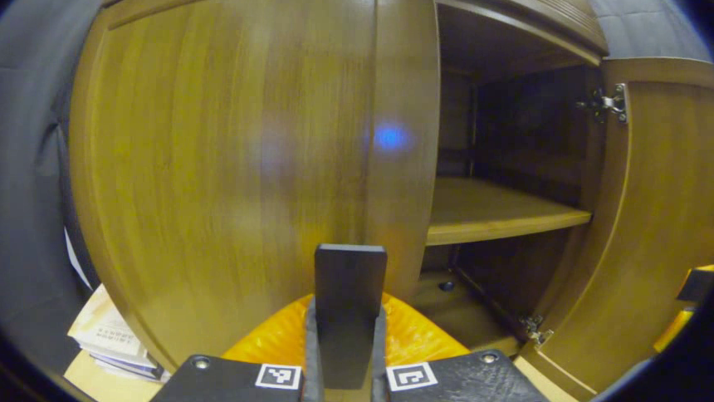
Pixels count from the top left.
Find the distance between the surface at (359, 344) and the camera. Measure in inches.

Estimated at 4.3 inches.

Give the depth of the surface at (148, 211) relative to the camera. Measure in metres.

The depth is 0.132 metres.

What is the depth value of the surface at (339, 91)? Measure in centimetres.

The camera is 12.1 centimetres from the surface at (339, 91).

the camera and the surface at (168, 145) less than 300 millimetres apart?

Yes

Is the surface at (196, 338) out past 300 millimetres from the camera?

No

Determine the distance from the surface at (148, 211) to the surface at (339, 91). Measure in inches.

Around 5.8 inches.

